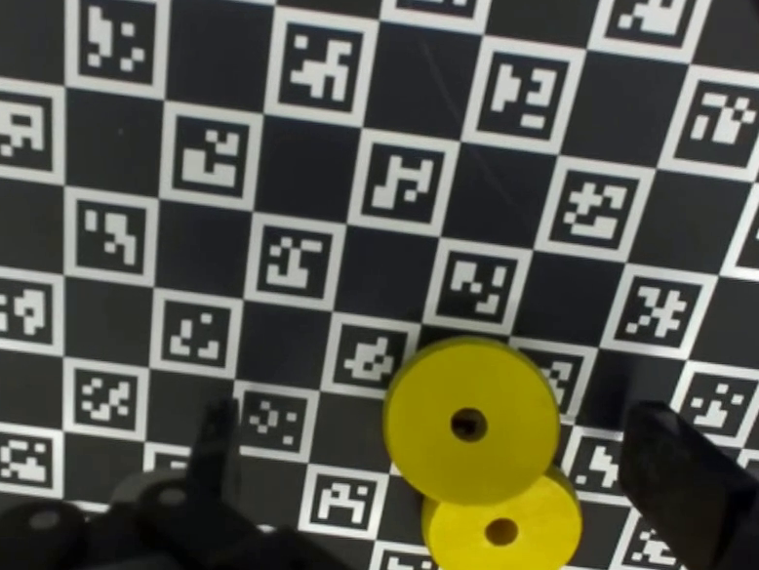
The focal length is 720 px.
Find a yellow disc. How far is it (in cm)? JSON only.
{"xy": [471, 416], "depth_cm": 15.7}
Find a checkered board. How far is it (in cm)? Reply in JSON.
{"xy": [211, 182], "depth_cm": 14.9}
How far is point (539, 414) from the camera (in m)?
0.150
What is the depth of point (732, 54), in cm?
13.6
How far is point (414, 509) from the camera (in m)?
0.178
